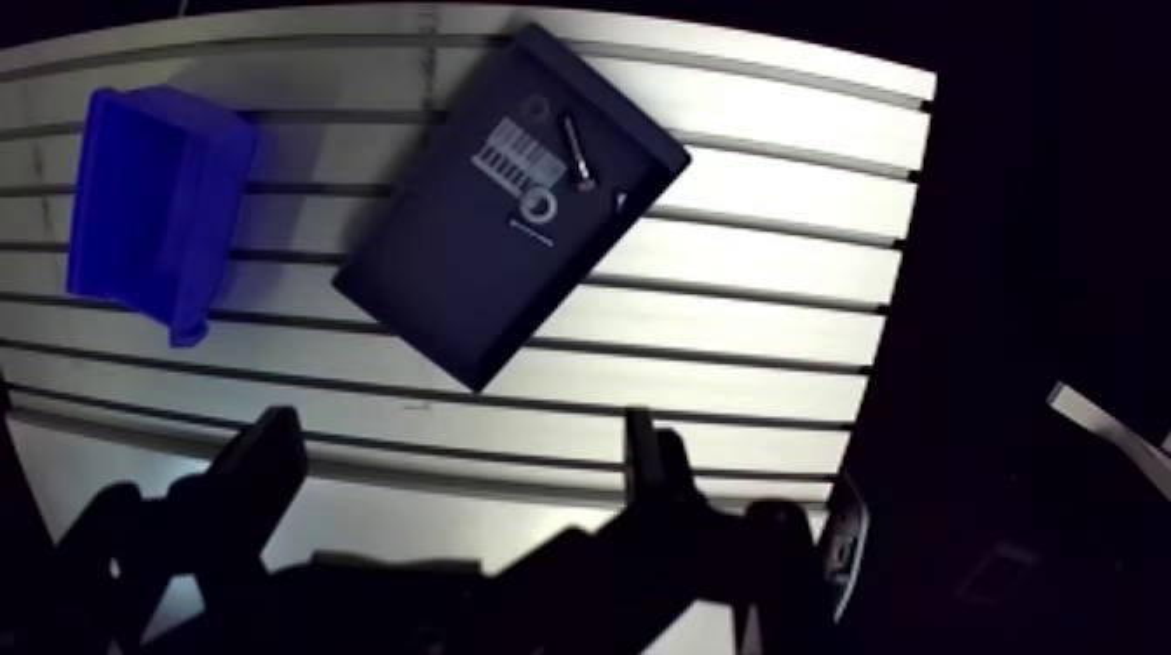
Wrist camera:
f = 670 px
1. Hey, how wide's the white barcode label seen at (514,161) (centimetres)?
Best guess: 4.9 centimetres.
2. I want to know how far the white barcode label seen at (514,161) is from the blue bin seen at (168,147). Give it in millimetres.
roughly 254 millimetres
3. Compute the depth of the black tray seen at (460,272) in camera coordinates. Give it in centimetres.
The camera is 43.6 centimetres from the black tray seen at (460,272).
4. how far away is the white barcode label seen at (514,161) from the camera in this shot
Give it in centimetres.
I'd estimate 40.3 centimetres.
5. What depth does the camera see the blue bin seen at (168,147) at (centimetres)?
Roughly 39.5 centimetres.
